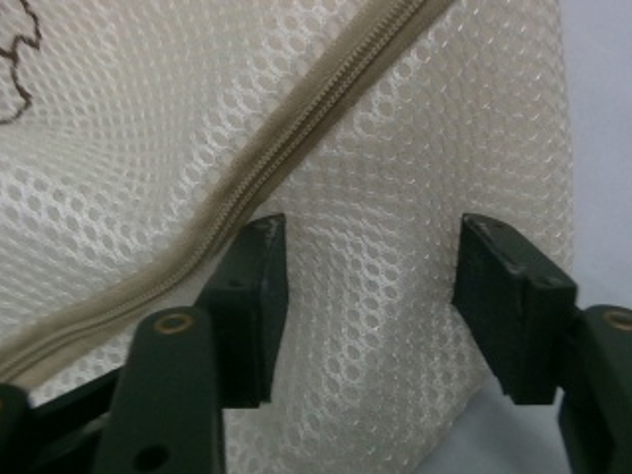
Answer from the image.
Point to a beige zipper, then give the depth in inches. (257,168), 4.0 inches
